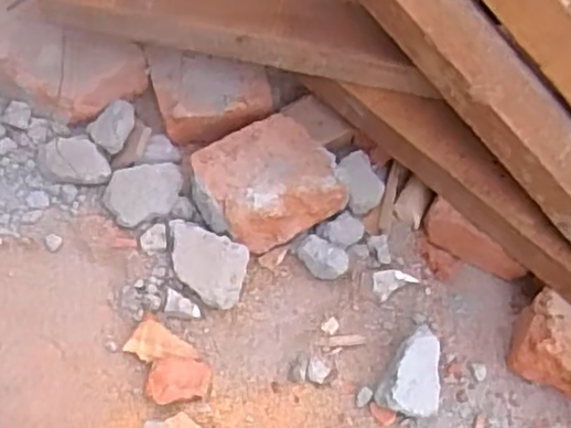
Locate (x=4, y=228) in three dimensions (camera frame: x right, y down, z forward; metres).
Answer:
(-0.247, 0.013, 0.621)

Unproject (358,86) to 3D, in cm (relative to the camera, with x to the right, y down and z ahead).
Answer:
(6.1, -10.5, 61.3)

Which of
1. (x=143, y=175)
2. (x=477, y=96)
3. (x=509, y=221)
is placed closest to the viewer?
(x=477, y=96)

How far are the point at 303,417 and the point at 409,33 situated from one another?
30.2 centimetres

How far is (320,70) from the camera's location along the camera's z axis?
61.2 cm

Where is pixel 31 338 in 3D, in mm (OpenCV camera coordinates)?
(-211, 103, 580)

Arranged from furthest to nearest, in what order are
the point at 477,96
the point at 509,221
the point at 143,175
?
the point at 143,175, the point at 509,221, the point at 477,96

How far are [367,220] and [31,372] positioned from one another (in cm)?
31.8

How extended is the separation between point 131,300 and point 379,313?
211 millimetres

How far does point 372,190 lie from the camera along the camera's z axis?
0.645 metres

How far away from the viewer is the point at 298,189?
61.4 cm

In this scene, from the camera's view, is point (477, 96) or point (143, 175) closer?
point (477, 96)

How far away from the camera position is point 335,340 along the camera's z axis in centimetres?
59.5

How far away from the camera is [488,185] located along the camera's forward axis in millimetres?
579

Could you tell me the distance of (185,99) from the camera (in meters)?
0.655

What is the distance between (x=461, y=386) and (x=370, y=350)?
0.078m

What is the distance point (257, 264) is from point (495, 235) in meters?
0.200

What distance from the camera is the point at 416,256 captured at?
634 millimetres

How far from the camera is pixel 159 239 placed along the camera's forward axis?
0.617 m

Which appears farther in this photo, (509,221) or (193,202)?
(193,202)

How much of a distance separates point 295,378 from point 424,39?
277 millimetres

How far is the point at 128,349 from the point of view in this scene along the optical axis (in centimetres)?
57.7

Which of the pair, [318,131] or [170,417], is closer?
[170,417]
